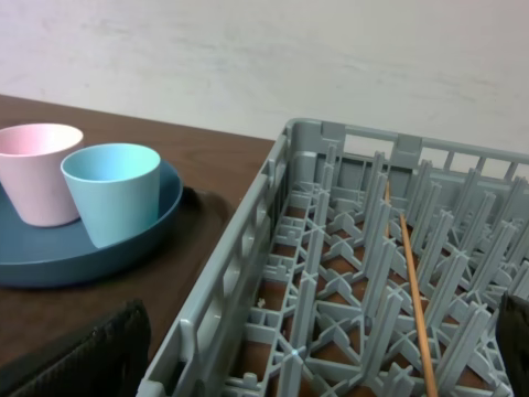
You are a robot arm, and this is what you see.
Q1. Suppose a grasp at the current spot misses the light blue cup. Seen from the camera, which side of the light blue cup did the empty grasp land on, left or right?
A1. right

Q2. After exchanging the two side halves of this picture, would the right half contain the light blue cup?
A2. yes

